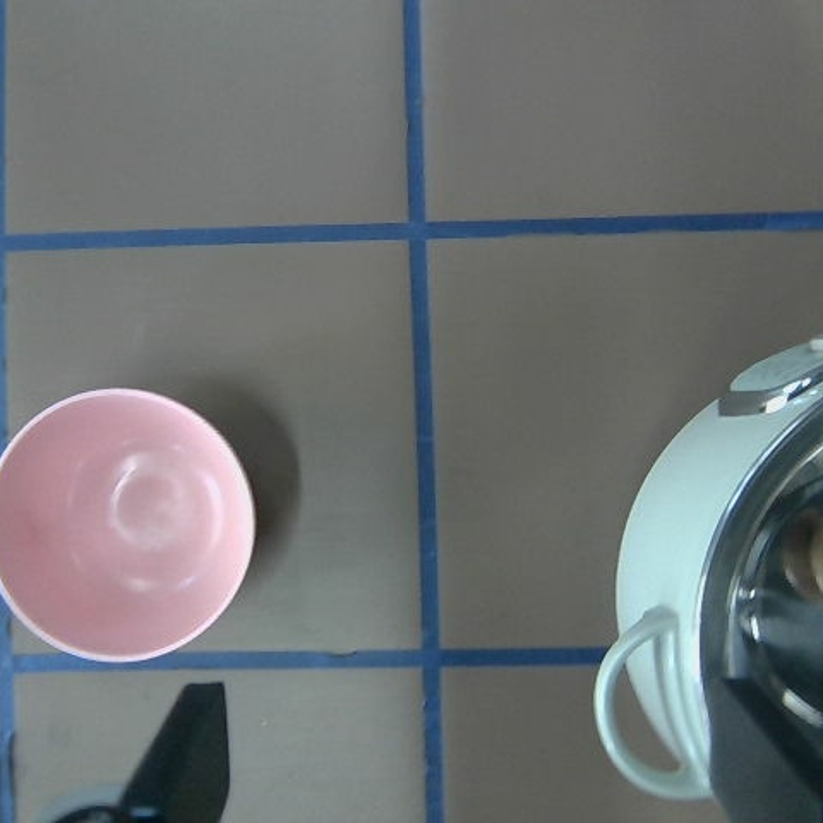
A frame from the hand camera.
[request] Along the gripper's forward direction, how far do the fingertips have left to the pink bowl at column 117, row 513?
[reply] approx. 0.278 metres
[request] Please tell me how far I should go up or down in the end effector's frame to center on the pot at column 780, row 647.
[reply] down 0.078 metres
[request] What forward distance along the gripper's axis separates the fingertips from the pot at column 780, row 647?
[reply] approx. 0.214 metres
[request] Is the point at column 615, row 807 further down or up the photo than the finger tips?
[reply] down
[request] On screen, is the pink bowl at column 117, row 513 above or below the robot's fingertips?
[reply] above
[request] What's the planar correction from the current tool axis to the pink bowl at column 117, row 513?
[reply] left 0.170 metres, down 0.027 metres
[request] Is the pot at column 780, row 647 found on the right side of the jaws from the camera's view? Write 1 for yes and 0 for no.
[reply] 1
